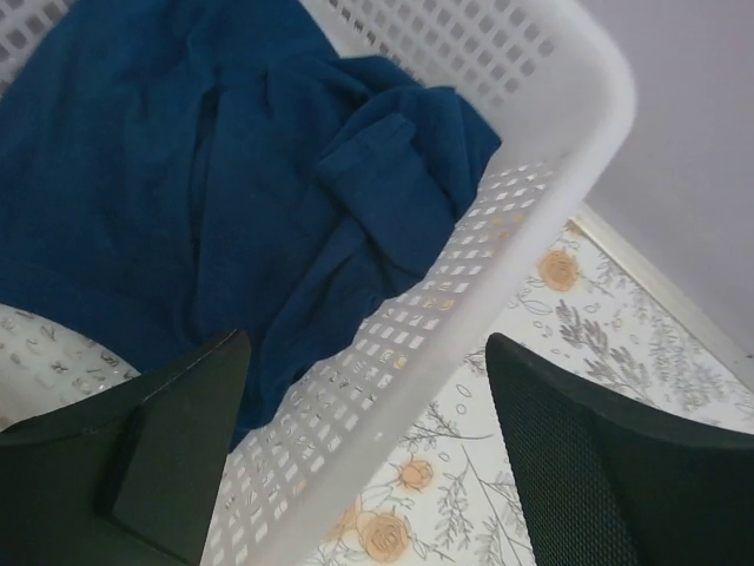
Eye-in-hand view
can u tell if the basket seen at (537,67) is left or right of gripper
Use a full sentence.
Aligning the TCP with the basket requires a shift to the right.
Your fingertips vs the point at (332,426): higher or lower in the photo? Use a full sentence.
The fingertips are higher in the photo.
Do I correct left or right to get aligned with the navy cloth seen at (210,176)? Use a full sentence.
With respect to the fingers, the navy cloth is located on the left.
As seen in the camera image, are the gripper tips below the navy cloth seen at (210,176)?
Yes.
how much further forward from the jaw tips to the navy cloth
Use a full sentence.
The fingertips would draw even with the navy cloth after a forward move of 10.1 centimetres.
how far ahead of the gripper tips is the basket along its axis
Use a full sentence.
The along-axis distance from the fingertips to the basket works out to 17.5 centimetres.
